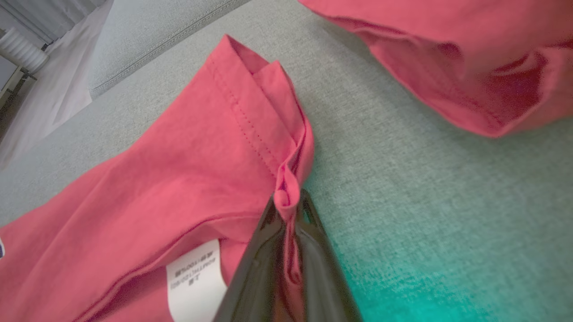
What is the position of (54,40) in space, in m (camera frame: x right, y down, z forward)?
(-2.919, -1.742, 2.561)

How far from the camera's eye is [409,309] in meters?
0.074

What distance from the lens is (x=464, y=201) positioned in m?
0.081

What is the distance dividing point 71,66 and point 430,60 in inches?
103.12

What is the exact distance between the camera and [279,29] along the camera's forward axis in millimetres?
167

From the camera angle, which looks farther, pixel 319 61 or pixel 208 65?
pixel 319 61

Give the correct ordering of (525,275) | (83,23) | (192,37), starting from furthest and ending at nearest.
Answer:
(83,23) → (192,37) → (525,275)

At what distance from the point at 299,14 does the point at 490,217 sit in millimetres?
182

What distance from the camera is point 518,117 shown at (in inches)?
2.71

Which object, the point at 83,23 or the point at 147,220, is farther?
the point at 83,23

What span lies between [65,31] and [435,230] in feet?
13.661

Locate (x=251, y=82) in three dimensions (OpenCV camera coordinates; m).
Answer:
(-0.017, -0.046, 0.105)

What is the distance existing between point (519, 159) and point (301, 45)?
133 mm

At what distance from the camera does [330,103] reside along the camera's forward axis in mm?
119

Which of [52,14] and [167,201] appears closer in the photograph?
[167,201]

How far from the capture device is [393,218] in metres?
0.086

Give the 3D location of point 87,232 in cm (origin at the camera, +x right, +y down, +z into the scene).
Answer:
(-10.4, 2.8, 11.2)

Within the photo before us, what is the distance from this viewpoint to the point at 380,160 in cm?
9.7

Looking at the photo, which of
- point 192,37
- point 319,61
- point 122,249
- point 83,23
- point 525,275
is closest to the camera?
point 525,275

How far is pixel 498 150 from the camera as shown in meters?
0.085

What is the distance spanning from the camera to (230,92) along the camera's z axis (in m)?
0.108

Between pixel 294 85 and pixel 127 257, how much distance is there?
125 mm

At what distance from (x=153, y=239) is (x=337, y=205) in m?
0.082
